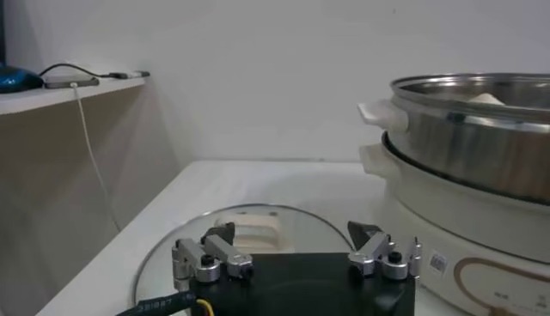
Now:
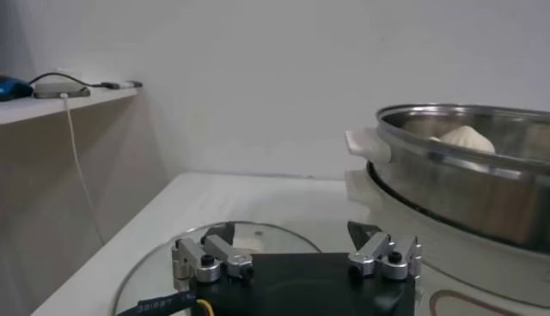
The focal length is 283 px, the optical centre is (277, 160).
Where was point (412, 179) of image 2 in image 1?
[432, 144]
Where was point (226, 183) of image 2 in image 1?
[238, 168]
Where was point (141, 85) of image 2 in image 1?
[148, 74]
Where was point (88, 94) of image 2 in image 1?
[97, 83]
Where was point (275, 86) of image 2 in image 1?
[283, 67]
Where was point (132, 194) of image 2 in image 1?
[146, 184]
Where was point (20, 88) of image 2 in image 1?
[30, 80]
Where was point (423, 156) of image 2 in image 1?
[443, 119]
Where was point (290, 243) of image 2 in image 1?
[306, 223]
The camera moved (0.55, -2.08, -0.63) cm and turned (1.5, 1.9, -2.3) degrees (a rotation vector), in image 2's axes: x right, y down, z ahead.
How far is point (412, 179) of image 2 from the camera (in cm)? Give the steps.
Match in image 1: (432, 144)
Lens distortion: small
Corrected for the turn = (432, 144) rotated by (-1.5, -1.9, 2.3) degrees = (420, 158)
Disparity in y = 158 - 179 = -21 px
Pixels from centre = 158 - 160 = -2 px
Depth = (focal length * move down - pixels from centre * move ahead) / disparity = (283 * (-2.08) - (-2) * (-0.63)) / (-21) = (-588.64 - 1.26) / (-21) = -589.9 / (-21) = 28.1 cm
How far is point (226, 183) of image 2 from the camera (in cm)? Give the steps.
Match in image 1: (238, 168)
Lens distortion: small
Corrected for the turn = (238, 168) rotated by (-1.5, -1.9, 2.3) degrees = (228, 174)
Disparity in y = 174 - 183 = -9 px, too small to triangulate
Estimated depth: about 66.9 cm
